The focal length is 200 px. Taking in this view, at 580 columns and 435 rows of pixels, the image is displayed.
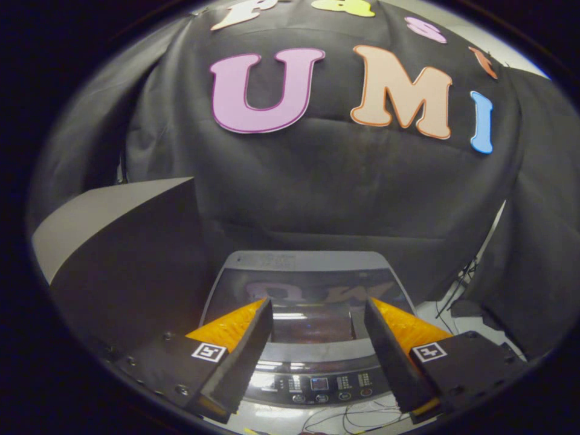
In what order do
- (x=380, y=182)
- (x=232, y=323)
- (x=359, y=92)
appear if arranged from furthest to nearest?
(x=380, y=182) → (x=359, y=92) → (x=232, y=323)

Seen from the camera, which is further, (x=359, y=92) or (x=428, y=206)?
(x=428, y=206)

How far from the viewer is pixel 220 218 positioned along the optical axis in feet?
1.771

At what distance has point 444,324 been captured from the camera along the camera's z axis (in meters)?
0.790

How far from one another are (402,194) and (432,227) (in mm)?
200

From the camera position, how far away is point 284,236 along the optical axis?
0.555 meters

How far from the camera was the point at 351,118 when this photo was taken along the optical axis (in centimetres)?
39.0

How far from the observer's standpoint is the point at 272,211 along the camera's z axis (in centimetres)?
52.1

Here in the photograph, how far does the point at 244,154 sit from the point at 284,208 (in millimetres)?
186

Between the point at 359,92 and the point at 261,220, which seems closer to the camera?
the point at 359,92

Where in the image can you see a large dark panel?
(127, 266)

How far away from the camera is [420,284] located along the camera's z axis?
678 millimetres

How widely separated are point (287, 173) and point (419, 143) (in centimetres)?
36.0

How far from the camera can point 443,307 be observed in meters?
0.858

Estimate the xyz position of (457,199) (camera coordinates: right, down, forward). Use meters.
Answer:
(0.536, -0.076, 0.474)

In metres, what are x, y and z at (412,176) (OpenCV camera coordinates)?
(0.324, -0.134, 0.450)

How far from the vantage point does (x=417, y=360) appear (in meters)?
0.048

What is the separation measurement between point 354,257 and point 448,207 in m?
0.398
